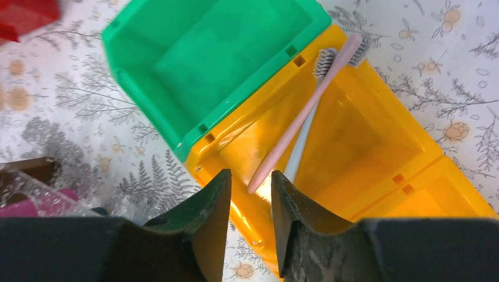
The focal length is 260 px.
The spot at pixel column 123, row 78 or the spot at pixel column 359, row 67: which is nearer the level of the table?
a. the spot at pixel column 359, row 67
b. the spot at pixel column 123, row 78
b
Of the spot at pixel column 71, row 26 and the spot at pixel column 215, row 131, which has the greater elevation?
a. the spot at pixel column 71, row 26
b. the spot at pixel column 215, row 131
b
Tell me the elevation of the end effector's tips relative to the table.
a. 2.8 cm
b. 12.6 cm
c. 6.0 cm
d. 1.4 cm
b
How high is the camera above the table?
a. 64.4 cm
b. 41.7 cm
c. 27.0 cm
c
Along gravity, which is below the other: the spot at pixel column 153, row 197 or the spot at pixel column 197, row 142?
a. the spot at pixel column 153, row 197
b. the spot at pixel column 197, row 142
a
